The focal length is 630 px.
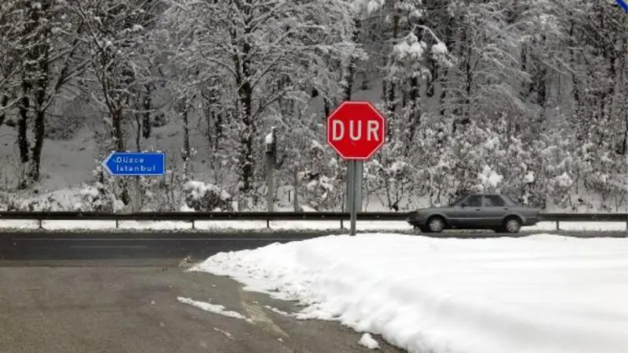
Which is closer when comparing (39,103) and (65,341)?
(65,341)

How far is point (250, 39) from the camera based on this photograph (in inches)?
1111

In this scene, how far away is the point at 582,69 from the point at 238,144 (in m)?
24.6

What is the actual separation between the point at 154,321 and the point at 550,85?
42.9 m

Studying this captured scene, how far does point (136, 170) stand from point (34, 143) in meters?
18.0

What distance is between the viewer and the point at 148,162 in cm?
2394

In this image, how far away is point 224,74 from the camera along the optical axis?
2956 centimetres

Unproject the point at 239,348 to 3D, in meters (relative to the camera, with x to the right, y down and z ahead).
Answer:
(-0.71, 1.64, 6.03)

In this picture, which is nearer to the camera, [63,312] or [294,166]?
[63,312]

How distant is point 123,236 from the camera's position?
21125 millimetres

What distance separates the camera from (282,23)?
28484 millimetres

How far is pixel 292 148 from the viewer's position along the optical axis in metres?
31.8

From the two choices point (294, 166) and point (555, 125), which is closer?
point (294, 166)

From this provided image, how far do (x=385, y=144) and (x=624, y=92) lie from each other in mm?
16783

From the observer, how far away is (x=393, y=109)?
3900 centimetres

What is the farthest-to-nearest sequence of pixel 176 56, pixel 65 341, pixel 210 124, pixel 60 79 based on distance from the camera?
pixel 210 124 → pixel 60 79 → pixel 176 56 → pixel 65 341

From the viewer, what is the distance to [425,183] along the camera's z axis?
30.5 meters

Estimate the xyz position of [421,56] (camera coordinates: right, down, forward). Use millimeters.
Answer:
(5784, -6504, 34250)

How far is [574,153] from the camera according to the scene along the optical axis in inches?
1238

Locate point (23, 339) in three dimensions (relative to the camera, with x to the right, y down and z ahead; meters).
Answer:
(-2.87, 1.61, 6.28)

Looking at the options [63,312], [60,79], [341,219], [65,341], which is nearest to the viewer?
[65,341]

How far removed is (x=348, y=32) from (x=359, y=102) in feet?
63.6

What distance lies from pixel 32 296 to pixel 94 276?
7.09ft
